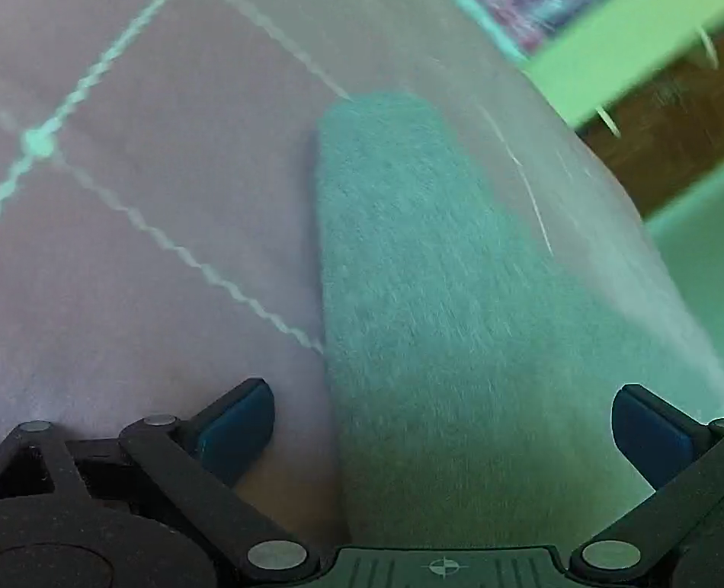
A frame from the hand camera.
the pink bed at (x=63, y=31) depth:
5 inches
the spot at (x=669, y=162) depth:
99 inches
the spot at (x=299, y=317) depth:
6 inches
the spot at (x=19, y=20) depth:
5 inches
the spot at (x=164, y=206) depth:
6 inches
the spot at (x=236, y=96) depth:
8 inches
